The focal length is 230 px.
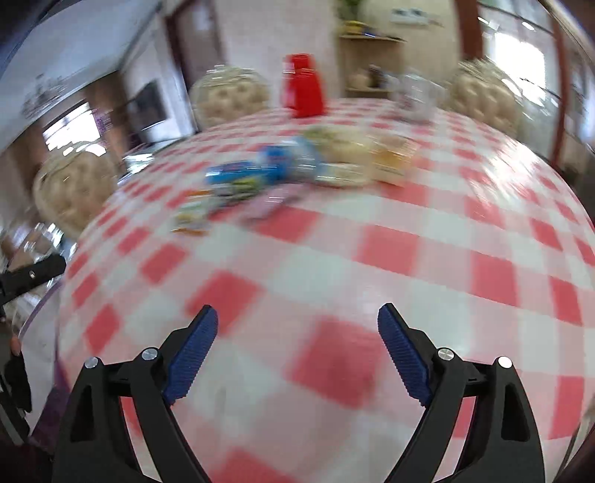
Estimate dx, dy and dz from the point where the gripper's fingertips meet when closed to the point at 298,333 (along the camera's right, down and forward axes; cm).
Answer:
(-0.1, 2.6, 2.7)

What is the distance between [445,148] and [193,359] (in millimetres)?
526

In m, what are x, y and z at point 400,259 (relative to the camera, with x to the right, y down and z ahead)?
(0.091, 0.011, 0.191)

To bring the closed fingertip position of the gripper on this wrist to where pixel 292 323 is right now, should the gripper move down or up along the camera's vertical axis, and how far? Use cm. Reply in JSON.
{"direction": "down", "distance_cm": 2.0}

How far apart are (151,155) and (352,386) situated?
3.395 metres

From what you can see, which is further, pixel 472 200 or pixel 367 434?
pixel 472 200

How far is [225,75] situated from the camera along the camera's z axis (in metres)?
1.114

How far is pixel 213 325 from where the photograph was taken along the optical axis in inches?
4.21

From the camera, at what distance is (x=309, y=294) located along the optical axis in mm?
180

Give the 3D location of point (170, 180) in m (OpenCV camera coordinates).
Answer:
(-0.295, -0.152, 0.452)

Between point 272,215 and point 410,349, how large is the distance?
22.4 centimetres

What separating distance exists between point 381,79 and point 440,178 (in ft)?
4.113

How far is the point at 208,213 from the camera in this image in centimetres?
30.1

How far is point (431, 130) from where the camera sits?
46.8cm

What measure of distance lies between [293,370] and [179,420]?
9.3 cm

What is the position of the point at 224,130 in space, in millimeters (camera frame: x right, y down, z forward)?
(-283, -447, 763)

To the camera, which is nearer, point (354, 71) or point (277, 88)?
point (354, 71)

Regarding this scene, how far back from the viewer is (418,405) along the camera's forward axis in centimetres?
10.1

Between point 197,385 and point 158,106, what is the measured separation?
12.350 ft

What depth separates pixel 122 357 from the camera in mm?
147

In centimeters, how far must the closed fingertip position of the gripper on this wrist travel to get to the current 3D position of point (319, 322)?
3.9

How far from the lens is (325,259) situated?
205mm

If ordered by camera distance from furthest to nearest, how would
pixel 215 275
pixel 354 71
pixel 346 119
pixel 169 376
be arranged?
pixel 354 71
pixel 346 119
pixel 215 275
pixel 169 376

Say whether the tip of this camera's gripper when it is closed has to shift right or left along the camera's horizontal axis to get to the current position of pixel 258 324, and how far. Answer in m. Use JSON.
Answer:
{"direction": "left", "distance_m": 0.032}

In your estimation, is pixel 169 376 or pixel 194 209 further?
pixel 194 209

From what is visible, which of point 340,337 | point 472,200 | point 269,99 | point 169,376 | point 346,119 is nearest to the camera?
point 169,376

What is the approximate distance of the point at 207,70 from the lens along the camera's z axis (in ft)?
6.947
